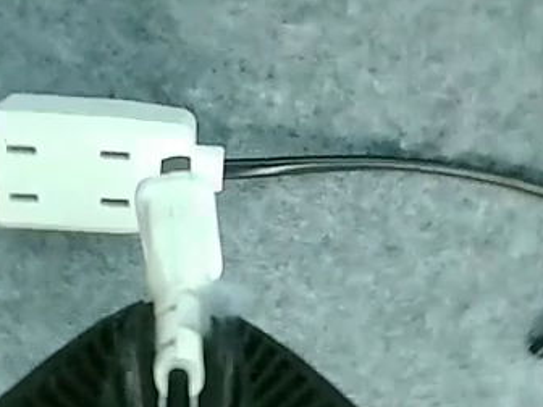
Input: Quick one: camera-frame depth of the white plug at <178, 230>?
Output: 12.9 cm
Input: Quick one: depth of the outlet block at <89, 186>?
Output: 16.9 cm
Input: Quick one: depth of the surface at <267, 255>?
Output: 20.0 cm
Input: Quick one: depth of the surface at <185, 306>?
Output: 12.3 cm
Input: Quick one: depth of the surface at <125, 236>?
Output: 19.6 cm
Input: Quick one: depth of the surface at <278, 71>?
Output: 17.9 cm
